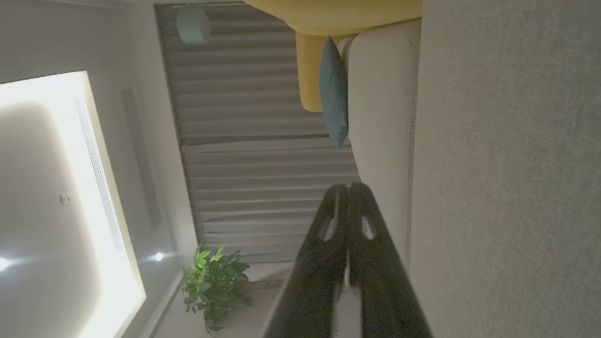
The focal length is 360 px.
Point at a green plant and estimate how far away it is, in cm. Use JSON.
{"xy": [214, 281], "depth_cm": 351.5}
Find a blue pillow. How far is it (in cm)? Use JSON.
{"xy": [333, 77], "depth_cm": 177.0}
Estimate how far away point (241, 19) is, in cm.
352.4
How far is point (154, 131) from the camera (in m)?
3.78
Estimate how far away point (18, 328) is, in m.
2.05
